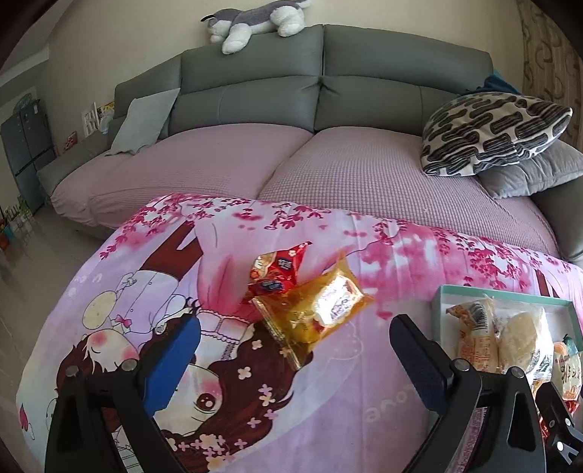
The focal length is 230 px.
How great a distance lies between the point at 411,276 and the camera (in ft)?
0.81

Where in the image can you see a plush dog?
(256,18)

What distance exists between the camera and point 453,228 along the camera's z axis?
0.32 meters

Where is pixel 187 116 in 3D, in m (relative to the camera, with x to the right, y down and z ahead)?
(-0.498, -0.585, 0.930)

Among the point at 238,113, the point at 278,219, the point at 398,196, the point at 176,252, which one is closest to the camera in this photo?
the point at 176,252

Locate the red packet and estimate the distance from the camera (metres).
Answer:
(278, 270), 0.227 metres

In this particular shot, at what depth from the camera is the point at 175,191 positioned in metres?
0.50

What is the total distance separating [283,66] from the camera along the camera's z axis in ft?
2.58

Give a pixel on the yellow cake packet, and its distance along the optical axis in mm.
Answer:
(316, 308), 186 mm

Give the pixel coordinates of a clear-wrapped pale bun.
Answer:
(521, 338)

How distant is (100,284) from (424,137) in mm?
732

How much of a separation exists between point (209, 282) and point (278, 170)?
0.35 m

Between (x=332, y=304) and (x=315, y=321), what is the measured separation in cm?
2.1

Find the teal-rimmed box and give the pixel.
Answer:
(502, 295)

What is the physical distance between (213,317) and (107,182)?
2.644ft

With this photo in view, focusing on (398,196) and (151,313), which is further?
(398,196)

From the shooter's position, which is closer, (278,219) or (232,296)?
(232,296)

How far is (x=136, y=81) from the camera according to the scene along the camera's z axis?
1.01 metres

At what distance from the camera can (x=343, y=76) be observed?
0.75m

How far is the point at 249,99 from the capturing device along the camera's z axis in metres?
0.84

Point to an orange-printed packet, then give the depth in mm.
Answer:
[474,340], 144 mm

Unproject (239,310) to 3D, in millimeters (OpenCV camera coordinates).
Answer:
(-55, 77, 231)

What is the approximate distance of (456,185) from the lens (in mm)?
381
